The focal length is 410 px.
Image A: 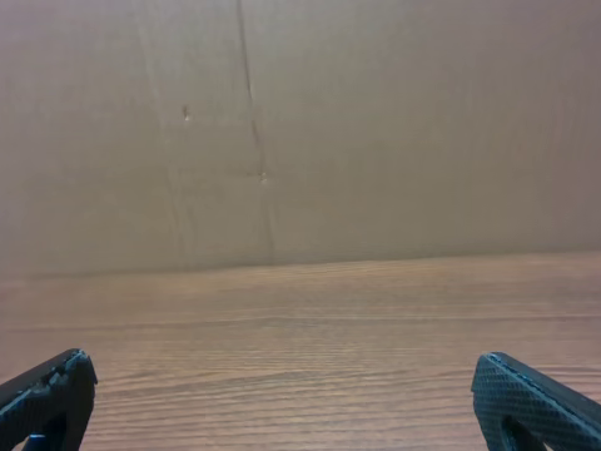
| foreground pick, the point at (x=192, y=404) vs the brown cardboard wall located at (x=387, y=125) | point at (x=192, y=404) |
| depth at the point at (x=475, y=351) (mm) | 422 |
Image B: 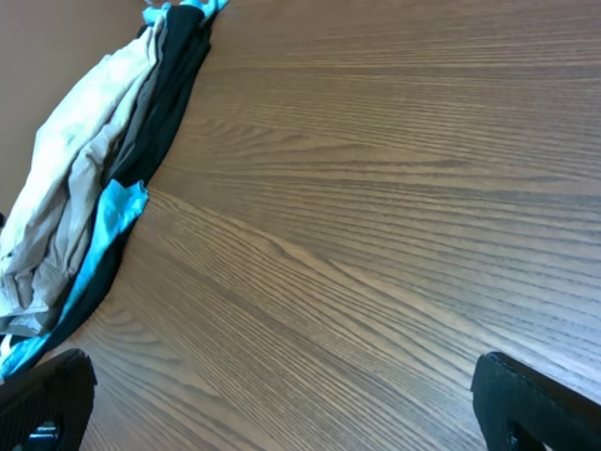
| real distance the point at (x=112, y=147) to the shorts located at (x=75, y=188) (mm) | 83 |
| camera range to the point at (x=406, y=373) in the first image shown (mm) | 400 |
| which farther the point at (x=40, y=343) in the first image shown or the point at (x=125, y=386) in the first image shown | point at (x=40, y=343) in the first image shown |
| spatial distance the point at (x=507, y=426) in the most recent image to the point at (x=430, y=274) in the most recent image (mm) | 253 |
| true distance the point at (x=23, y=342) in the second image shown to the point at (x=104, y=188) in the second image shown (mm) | 256 |
